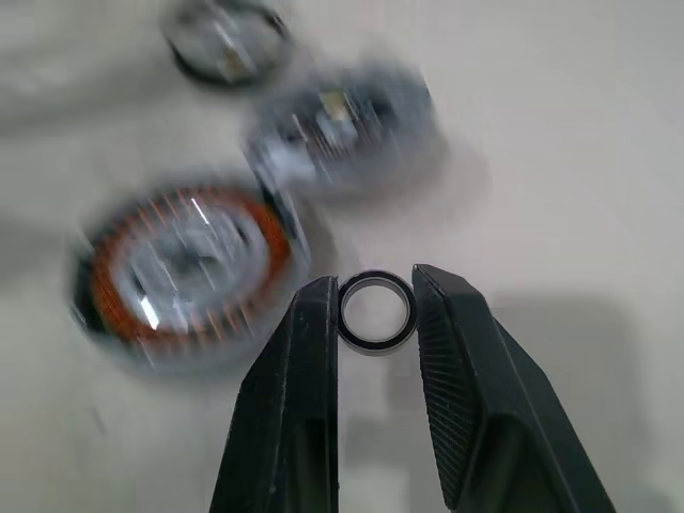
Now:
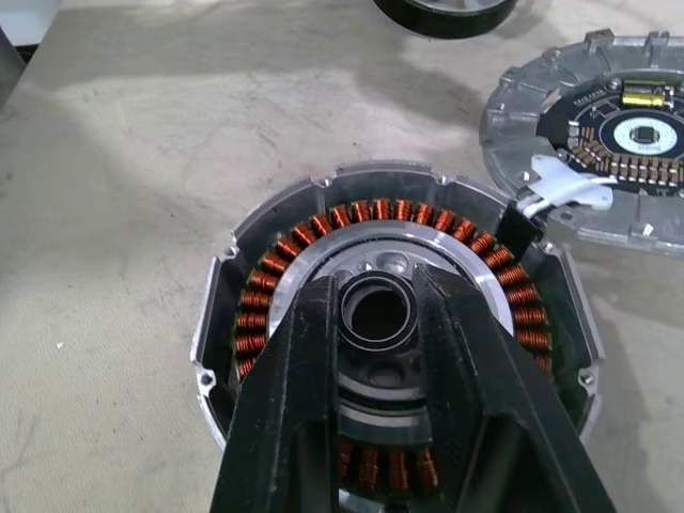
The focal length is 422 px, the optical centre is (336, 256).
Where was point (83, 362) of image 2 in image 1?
out of view
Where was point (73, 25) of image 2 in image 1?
out of view
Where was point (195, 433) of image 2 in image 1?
[75, 353]
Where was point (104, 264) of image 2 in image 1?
out of view
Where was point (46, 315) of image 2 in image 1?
out of view
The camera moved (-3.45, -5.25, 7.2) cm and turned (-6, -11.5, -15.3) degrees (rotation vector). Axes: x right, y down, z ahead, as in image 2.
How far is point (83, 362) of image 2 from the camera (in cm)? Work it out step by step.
In image 1: out of view, so can't triangulate
Depth by eye ≈ 12.8 cm
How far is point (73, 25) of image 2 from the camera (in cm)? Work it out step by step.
In image 1: out of view, so can't triangulate
Depth by eye ≈ 23.3 cm
